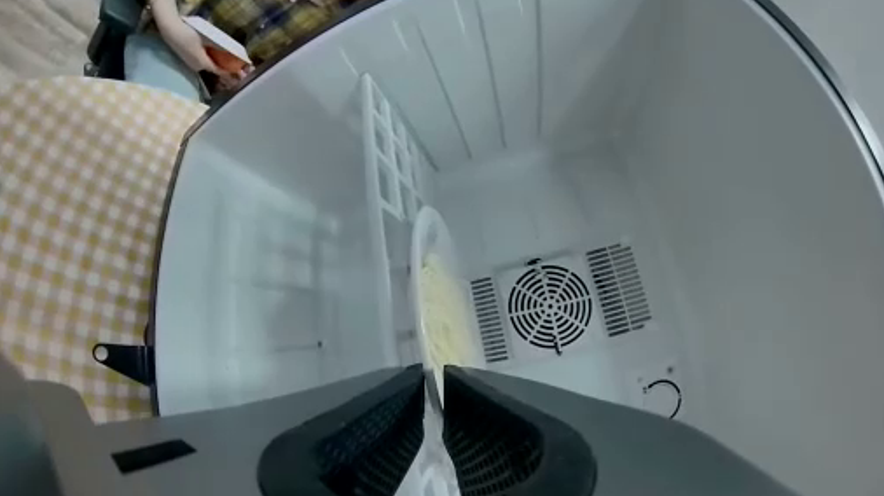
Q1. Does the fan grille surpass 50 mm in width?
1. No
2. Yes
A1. 2. Yes

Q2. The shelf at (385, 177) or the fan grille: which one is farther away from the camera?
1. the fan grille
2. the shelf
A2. 1. the fan grille

